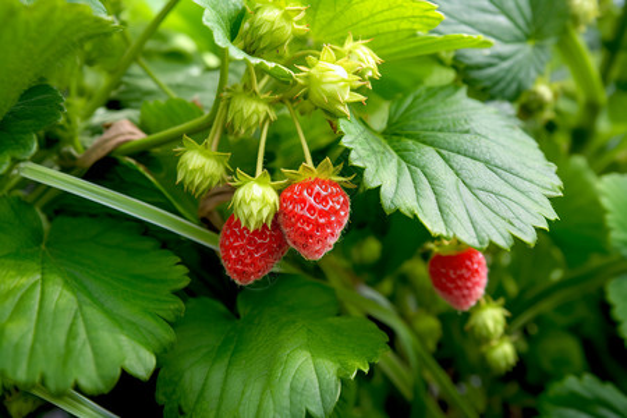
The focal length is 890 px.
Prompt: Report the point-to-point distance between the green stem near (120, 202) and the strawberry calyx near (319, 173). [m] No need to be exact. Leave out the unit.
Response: 0.06

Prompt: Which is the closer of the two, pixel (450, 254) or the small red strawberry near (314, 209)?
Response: small red strawberry near (314, 209)

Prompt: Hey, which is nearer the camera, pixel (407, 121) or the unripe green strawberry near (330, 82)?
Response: unripe green strawberry near (330, 82)

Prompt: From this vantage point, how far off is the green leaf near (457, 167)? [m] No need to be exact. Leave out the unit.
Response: 0.26

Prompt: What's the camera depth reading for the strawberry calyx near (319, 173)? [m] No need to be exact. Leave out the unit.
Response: 0.25

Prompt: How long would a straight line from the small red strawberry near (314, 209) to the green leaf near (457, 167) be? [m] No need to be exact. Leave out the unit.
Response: 0.05

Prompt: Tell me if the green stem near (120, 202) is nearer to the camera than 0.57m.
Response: Yes

